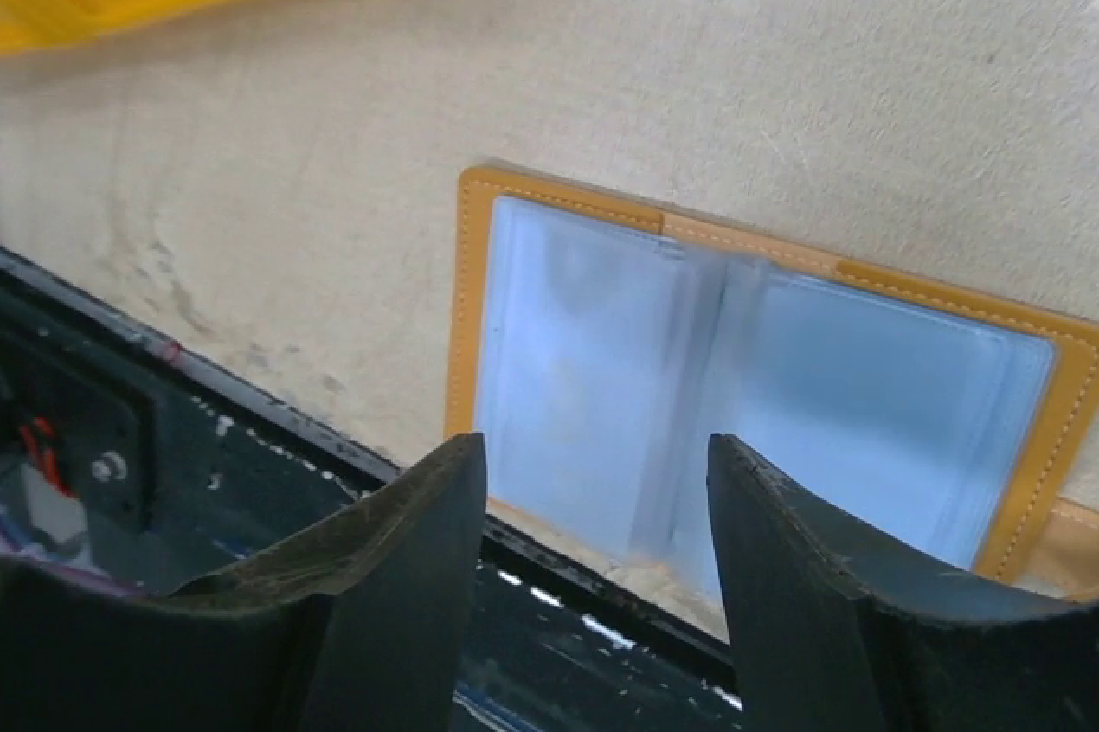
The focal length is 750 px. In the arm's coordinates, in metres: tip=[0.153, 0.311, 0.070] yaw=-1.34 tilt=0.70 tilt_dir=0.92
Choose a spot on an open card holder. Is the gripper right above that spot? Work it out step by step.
Open card holder: pixel (772, 395)
Where the gripper would land: (690, 377)
Offset right in the picture ~ 0.021 m
Offset up in the picture ~ -0.001 m
Picture right, in the arm's axes = (cos(yaw), sin(yaw)) = (cos(-1.34), sin(-1.34)) = (0.229, -0.973)
Picture up, in the arm's axes = (-sin(yaw), cos(yaw)) = (0.973, 0.229)
Move = offset right * picture right + offset up * picture up = 0.021 * (0.229, -0.973) + (-0.001) * (0.973, 0.229) = (0.004, -0.021) m
Target = tip + move = (0.153, 0.311) + (0.004, -0.021) = (0.157, 0.290) m
Distance to move = sqrt(0.004**2 + (-0.021)**2) = 0.021 m
Lined up (within 0.02 m)? 0.021 >= 0.02, so no
